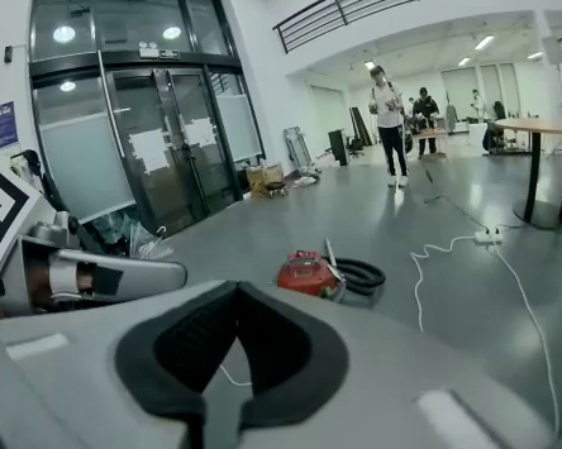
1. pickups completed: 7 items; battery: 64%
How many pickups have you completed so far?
7 items
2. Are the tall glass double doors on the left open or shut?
The glass double doors are shut.
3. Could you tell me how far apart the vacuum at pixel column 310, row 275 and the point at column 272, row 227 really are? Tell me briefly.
roughly 1.48 m
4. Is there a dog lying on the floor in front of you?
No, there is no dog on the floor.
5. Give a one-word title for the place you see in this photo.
Workspace
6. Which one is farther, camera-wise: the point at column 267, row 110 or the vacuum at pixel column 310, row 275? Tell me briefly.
The farther one is the point at column 267, row 110.
